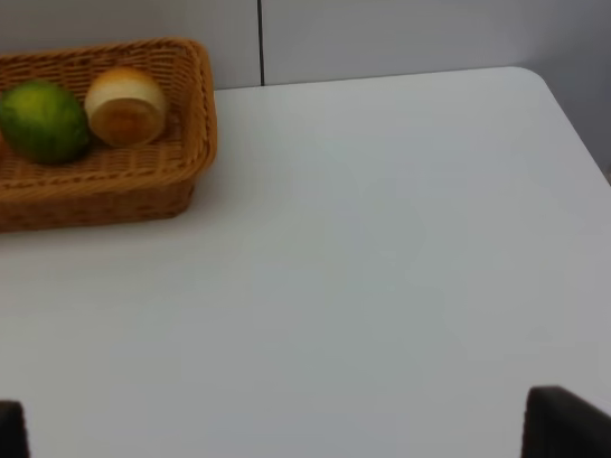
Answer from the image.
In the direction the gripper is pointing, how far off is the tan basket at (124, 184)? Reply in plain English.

Still 371 millimetres.

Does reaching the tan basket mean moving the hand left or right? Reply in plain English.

From what I can see, left.

